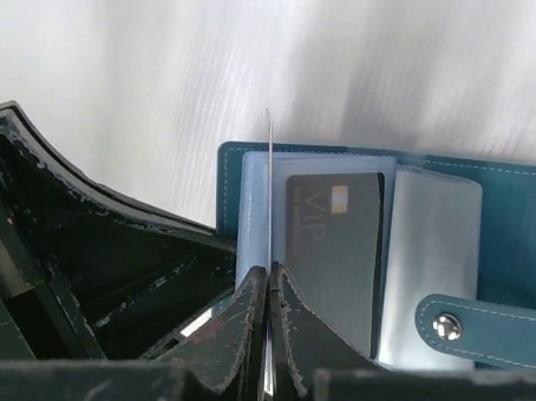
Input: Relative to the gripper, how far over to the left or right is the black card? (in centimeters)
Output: right: 2.3 cm
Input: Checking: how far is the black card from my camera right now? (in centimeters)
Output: ~17.7 cm
